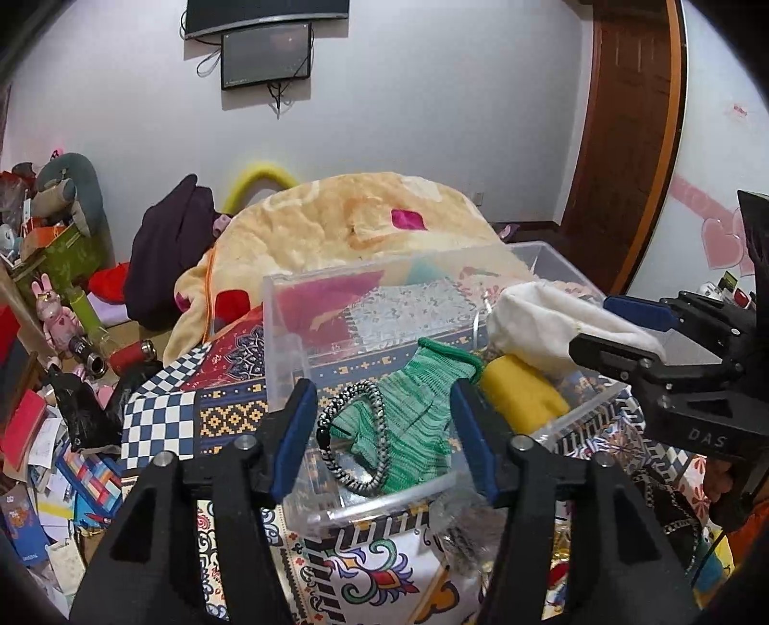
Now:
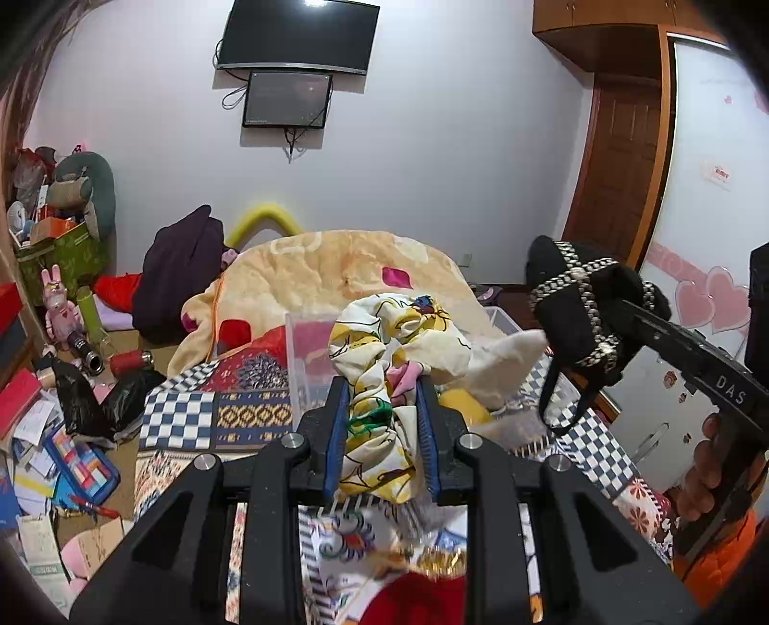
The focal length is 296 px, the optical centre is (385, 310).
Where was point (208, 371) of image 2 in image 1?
[199, 358]
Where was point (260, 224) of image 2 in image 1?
[256, 185]
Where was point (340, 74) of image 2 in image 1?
[319, 21]
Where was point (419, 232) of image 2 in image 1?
[427, 173]
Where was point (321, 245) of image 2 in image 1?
[319, 194]
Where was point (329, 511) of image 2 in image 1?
[349, 543]
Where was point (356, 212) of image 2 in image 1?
[357, 158]
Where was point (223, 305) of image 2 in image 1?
[217, 277]
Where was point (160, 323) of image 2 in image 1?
[156, 308]
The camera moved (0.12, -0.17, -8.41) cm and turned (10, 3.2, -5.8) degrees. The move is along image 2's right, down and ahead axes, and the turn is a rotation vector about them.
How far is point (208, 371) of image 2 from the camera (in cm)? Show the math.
Same point in image 1: (199, 358)
Lens distortion: too large to triangulate
Estimated depth ≈ 38.1 cm
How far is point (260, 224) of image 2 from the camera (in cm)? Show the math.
Same point in image 1: (256, 185)
Lens distortion: too large to triangulate
Estimated depth ≈ 138.1 cm
